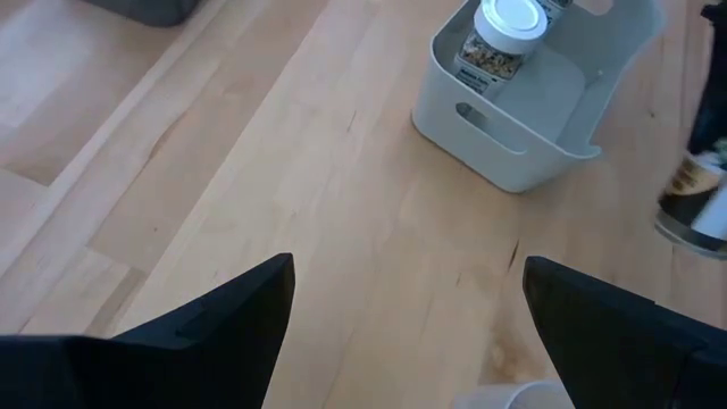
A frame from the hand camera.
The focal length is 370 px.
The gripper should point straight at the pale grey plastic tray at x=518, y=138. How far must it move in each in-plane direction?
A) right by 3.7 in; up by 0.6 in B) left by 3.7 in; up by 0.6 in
A
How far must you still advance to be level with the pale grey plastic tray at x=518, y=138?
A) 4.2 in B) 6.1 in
B
